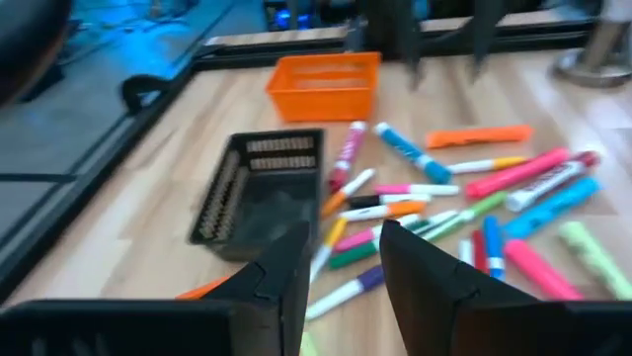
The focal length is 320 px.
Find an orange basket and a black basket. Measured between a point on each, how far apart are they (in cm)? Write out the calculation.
Orange basket: at (326, 77), depth ≈ 52.0 cm
Black basket: at (262, 198), depth ≈ 36.8 cm
Difference in the image plane ≈ 20.3 cm
Depth difference = 52.0 - 36.8 = 15.2 cm
Total distance = √(difference in the image plane² + depth difference²) = √(20.3² + 15.2²) = 25.4 cm
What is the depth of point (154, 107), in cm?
53.3
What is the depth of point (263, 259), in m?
0.075
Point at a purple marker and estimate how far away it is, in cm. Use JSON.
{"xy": [369, 280], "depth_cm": 27.3}
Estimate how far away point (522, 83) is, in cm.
47.6
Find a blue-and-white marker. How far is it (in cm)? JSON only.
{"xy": [492, 232], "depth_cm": 28.6}
